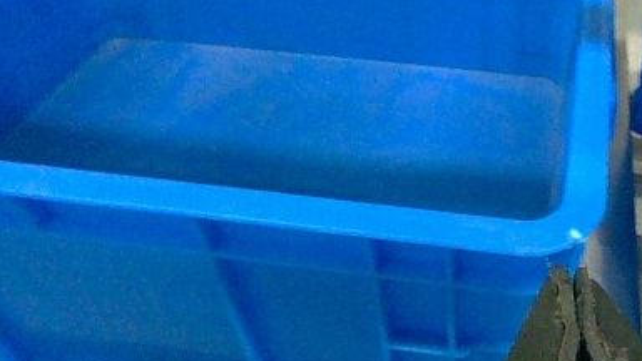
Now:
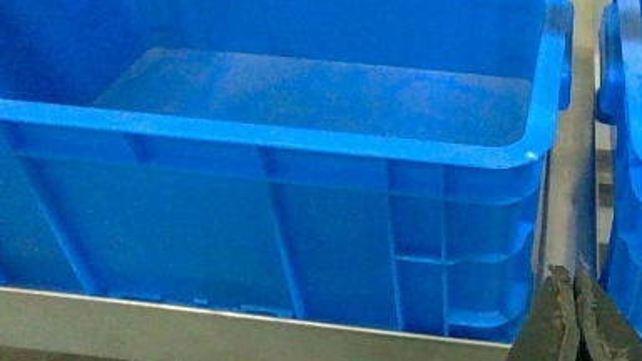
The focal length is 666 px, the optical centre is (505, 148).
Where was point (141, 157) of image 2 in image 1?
[47, 223]
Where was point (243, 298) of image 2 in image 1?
out of view
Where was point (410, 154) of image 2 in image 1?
[406, 231]
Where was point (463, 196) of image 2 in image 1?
[480, 281]
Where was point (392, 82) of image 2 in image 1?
[391, 81]
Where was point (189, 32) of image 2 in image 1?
[155, 20]
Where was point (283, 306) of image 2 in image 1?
out of view
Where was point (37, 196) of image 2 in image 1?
out of view
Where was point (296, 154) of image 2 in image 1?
[249, 224]
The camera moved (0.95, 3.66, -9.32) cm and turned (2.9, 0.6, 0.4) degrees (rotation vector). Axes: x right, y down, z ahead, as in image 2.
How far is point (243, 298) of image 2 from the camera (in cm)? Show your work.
Match in image 1: out of view, so can't triangulate
Depth ≈ 41.1 cm
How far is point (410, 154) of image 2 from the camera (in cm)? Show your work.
Match in image 1: (406, 231)
Lens distortion: small
Without the rotation = (406, 231) rotated by (-2.9, -0.6, -0.4) degrees = (399, 266)
Disparity in y = 266 - 154 = 112 px
Pixels from centre = 266 - 148 = 118 px
Depth = (focal length · move down - pixels from centre · move ahead) / disparity = (666 · 3.66 - 118 · (-9.32)) / 112 = (2437.56 - (-1099.76)) / 112 = 3537.32 / 112 = 31.6 cm
